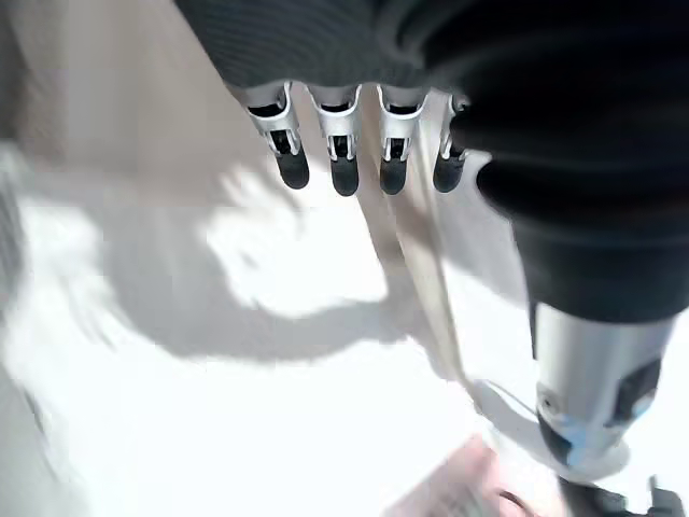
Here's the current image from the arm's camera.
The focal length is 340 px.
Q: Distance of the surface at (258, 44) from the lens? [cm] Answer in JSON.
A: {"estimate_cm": 7.0}
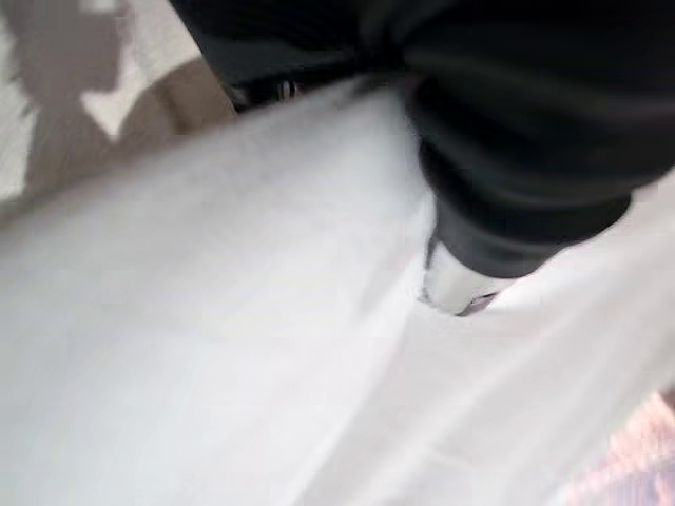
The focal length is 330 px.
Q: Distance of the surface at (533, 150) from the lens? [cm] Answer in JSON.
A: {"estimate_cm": 6.0}
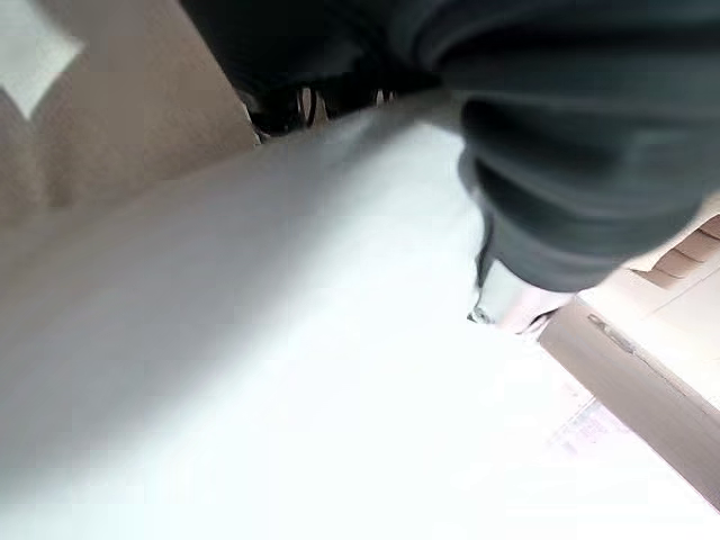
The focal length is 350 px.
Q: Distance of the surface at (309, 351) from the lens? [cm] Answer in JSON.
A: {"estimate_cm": 11.2}
